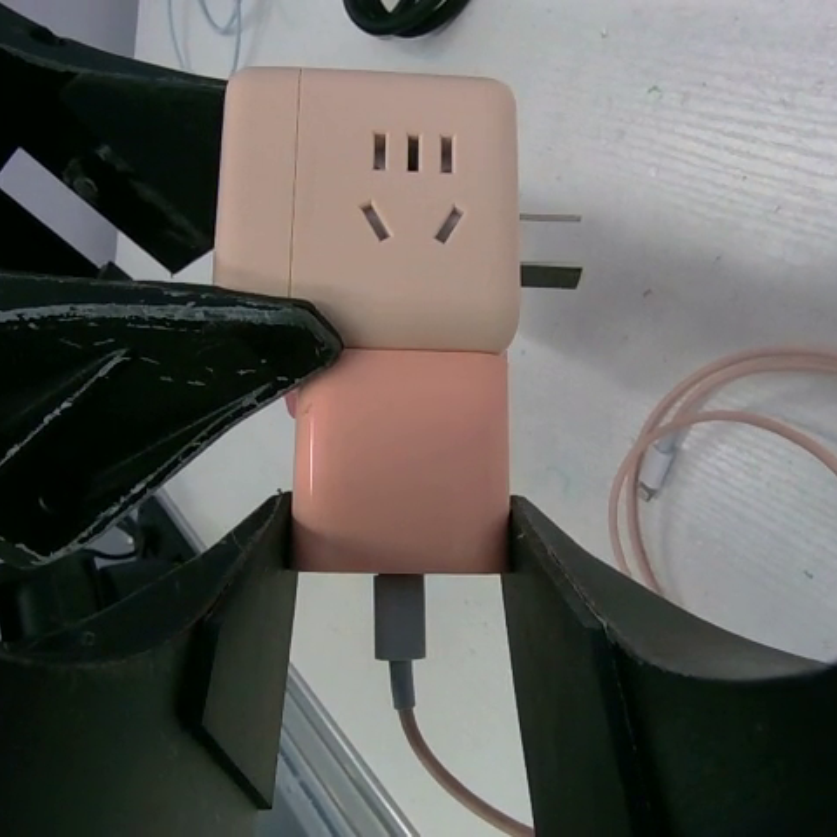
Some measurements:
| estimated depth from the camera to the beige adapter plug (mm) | 127 |
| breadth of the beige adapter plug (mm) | 56 |
